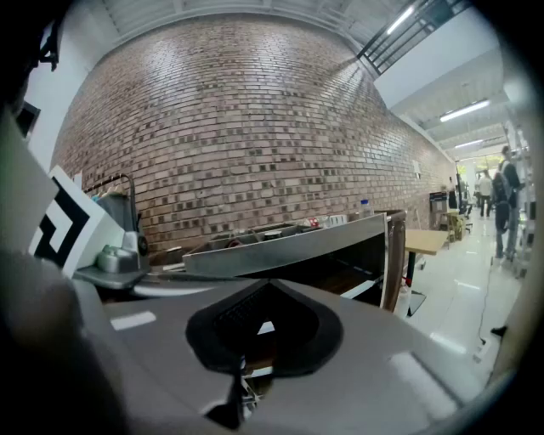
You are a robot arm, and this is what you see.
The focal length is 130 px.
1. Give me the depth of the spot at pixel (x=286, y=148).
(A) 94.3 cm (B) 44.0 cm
A
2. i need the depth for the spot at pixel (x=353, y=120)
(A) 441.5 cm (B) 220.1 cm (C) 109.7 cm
C
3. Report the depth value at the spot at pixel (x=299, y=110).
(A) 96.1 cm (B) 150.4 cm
A
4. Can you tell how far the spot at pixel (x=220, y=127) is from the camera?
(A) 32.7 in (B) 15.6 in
A
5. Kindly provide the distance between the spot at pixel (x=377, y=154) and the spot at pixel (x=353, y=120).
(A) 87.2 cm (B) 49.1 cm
B
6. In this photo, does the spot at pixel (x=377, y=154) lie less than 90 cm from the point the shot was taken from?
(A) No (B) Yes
A
